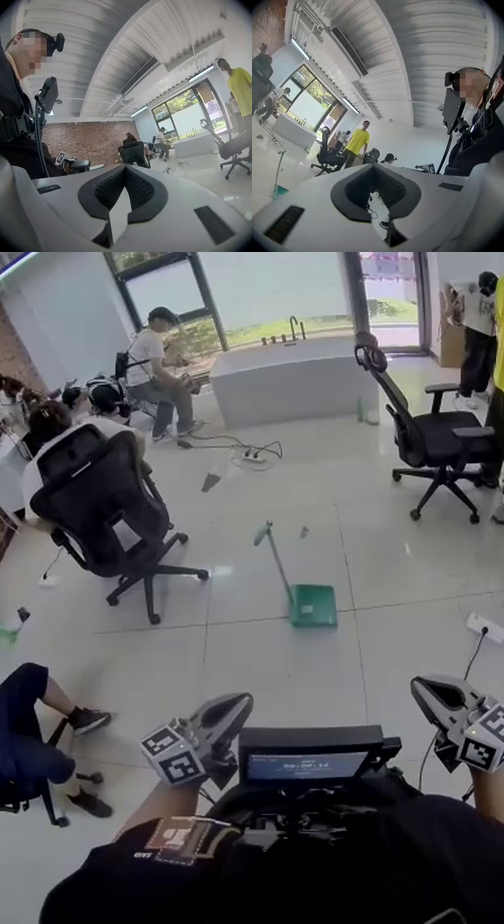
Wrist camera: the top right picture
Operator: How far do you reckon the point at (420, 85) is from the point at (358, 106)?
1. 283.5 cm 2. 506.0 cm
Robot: 2.
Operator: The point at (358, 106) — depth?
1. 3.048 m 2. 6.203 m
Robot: 2.
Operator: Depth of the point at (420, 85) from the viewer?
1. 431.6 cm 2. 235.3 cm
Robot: 2.
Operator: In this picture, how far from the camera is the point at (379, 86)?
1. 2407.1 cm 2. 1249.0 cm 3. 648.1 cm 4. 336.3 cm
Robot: 4.
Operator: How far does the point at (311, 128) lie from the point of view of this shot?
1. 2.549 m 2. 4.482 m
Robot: 2.
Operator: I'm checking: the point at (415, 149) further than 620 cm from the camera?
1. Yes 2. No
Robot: 2.
